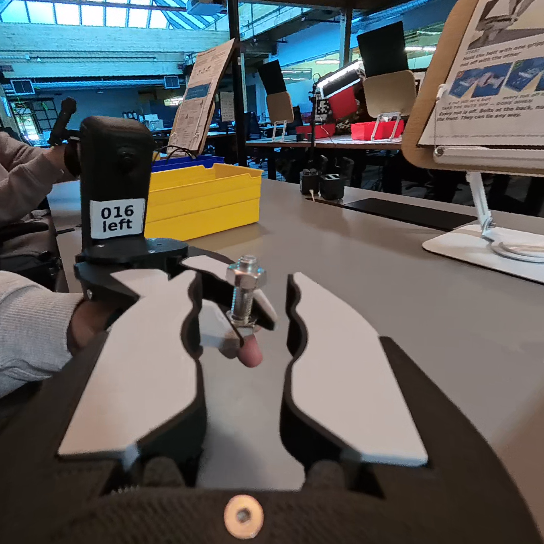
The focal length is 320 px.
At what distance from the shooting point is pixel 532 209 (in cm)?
191.1

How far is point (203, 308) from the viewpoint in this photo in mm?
151

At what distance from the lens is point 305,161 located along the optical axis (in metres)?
2.868

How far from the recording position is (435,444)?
0.219ft

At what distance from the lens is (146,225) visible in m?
0.526

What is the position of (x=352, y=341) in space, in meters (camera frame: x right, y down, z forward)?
(0.023, 0.020, 0.094)

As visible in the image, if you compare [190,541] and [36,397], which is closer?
[190,541]

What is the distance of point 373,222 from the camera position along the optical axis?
0.656 m

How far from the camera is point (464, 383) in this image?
264 millimetres

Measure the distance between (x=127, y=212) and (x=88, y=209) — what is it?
0.088 ft

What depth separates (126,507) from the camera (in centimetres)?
4.7

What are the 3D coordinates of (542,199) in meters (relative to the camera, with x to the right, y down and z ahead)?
(1.424, -0.377, 1.878)

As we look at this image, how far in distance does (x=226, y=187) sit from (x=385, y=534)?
58.1 cm

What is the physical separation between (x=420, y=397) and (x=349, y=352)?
0.020 m

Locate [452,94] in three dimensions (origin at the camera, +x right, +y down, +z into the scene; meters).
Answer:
(0.227, -0.224, 0.449)

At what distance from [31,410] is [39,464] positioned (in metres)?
0.014

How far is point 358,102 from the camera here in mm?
2708

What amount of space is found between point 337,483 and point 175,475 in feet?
0.096

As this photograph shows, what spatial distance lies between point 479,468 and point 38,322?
0.299 m
